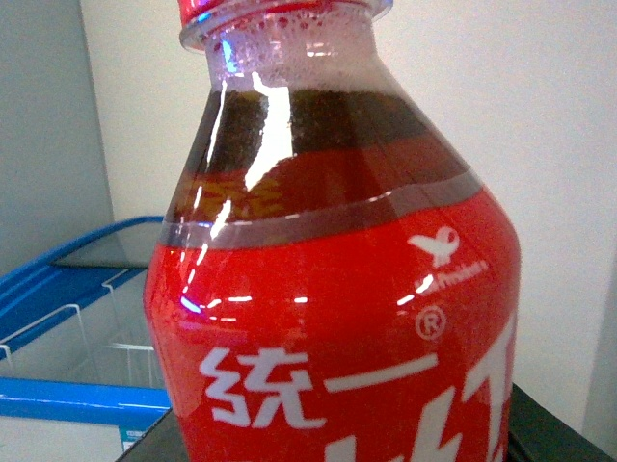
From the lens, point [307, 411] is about 6.5 centimetres away.
